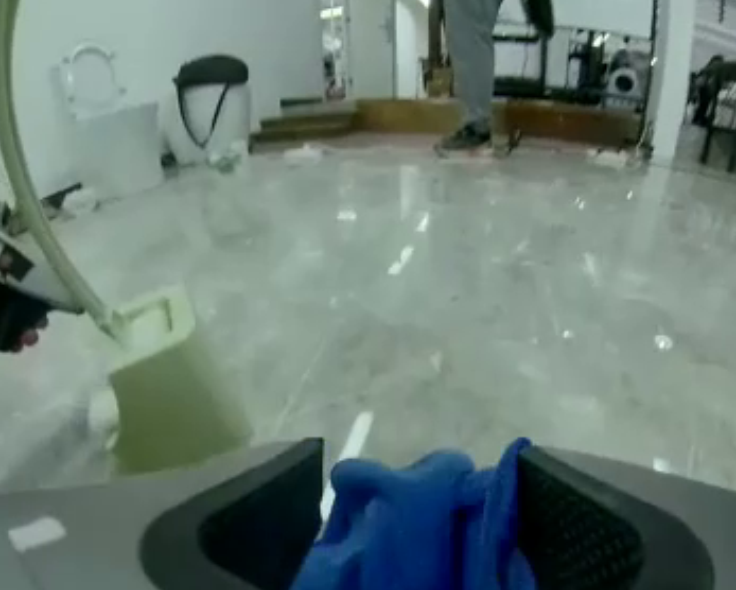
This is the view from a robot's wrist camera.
Seen from the camera, the spot at (431, 49) lies at a depth of 3.80 meters.
Of the spot at (541, 419) and the spot at (331, 79), the one in front from the camera's view is the spot at (541, 419).
Weighing the spot at (247, 351) against the spot at (550, 155) for camera distance, the nearer is the spot at (247, 351).
The extra depth of the spot at (624, 109) over the spot at (141, 130) is 0.59 meters.
The spot at (624, 109) lies at a distance from the spot at (550, 155) of about 1.43 meters.
Measured point to point, the spot at (141, 130) and the spot at (431, 49) are 4.19 meters apart.
